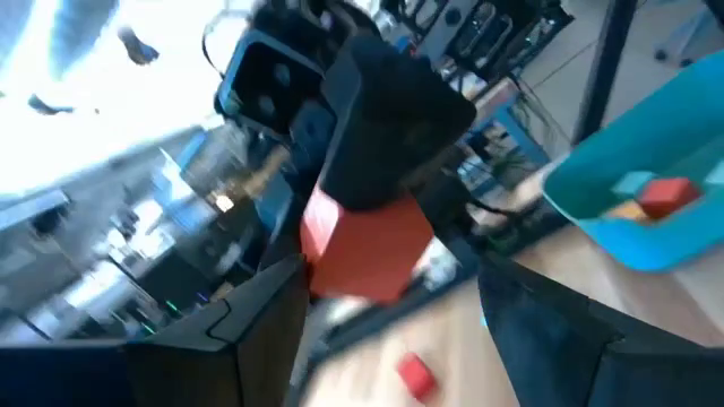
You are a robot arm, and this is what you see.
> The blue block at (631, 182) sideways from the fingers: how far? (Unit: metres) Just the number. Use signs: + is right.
+0.260
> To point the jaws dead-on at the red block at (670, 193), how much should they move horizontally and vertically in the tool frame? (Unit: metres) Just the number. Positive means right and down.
(+0.237, +0.035)
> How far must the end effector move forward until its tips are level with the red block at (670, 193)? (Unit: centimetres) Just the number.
18.4
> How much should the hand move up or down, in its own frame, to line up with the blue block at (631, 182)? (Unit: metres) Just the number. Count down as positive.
+0.047
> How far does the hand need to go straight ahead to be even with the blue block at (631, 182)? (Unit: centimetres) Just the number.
25.8
